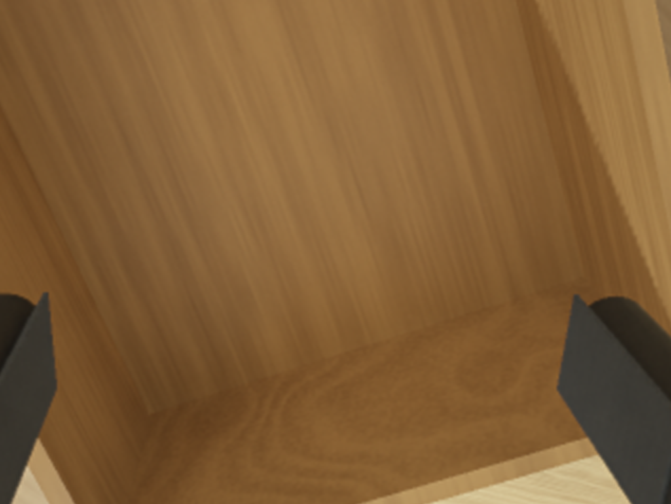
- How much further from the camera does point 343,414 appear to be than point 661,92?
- About 8.7 cm
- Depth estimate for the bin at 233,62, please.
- About 26.3 cm
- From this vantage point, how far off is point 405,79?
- About 27.3 cm
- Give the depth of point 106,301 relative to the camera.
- About 29.8 cm
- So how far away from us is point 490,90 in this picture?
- About 27.8 cm
